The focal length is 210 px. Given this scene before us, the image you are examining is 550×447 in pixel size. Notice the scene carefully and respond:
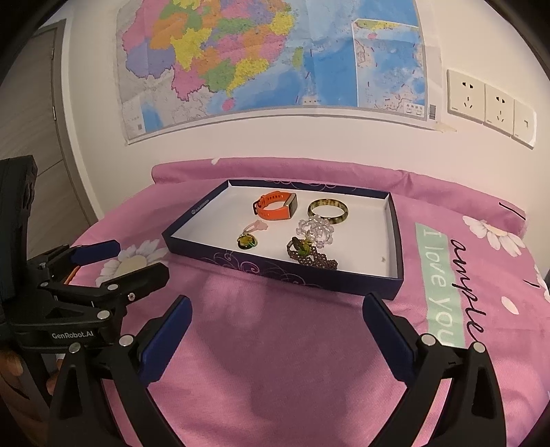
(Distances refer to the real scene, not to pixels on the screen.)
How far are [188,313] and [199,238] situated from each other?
21.0cm

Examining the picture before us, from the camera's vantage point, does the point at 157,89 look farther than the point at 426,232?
Yes

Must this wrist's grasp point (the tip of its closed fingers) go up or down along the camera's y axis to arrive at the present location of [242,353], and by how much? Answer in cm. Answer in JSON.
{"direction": "down", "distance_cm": 6.2}

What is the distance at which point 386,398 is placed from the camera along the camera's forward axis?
10.9 cm

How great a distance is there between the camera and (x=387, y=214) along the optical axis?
0.289m

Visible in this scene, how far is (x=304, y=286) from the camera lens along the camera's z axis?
21.3cm

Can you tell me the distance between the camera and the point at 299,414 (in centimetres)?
11.4

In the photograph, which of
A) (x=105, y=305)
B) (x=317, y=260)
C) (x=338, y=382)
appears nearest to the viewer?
(x=105, y=305)

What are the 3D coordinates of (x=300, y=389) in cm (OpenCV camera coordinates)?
(1.9, 11.5, 13.1)

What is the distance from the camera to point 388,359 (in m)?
0.071

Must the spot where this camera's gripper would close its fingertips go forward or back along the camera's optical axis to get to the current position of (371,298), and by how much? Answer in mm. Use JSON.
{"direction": "back", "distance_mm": 31}

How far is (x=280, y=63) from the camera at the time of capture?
12.07 inches

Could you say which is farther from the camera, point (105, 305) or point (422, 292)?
point (422, 292)

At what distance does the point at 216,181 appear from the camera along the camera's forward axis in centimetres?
43.3

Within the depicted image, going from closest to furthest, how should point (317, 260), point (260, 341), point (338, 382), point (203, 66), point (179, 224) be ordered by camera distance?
point (338, 382) < point (260, 341) < point (317, 260) < point (179, 224) < point (203, 66)

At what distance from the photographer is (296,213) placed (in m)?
0.321

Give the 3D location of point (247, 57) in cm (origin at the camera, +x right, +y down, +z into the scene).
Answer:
(-5.8, -37.3, 31.5)

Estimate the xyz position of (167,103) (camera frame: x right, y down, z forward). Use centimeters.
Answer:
(-30.7, -38.1, 44.8)

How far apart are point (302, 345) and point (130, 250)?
305mm

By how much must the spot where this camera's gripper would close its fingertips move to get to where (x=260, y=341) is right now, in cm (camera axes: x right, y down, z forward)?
(-1.5, 5.4, 4.0)

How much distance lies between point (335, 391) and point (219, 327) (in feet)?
0.392

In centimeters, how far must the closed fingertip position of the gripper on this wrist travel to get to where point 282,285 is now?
8.9

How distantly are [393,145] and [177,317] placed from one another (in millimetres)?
417

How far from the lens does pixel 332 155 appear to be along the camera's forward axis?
15.38 inches

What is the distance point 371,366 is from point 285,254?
159 mm

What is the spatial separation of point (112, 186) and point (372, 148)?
3.770 feet

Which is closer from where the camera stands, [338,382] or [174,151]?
[338,382]
